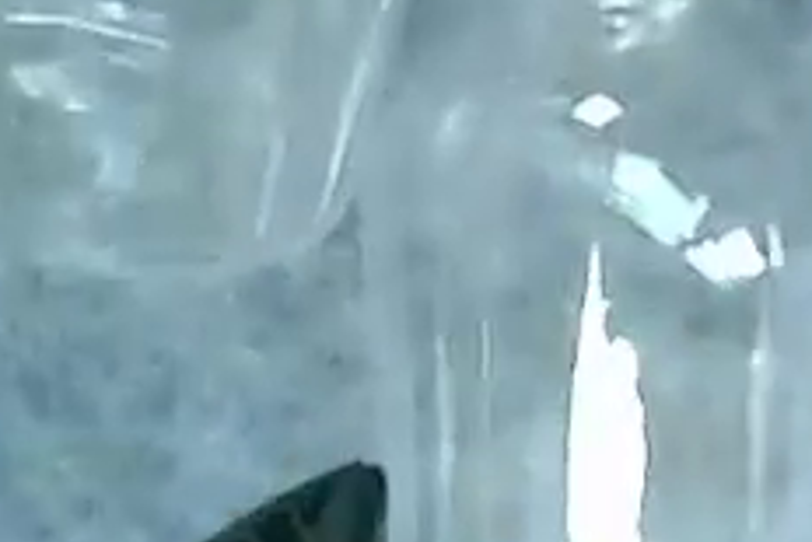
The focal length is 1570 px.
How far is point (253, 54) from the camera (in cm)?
14.9
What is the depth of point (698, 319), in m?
0.160
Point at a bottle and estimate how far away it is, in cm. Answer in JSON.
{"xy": [575, 239], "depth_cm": 15.7}
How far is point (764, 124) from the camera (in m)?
0.149
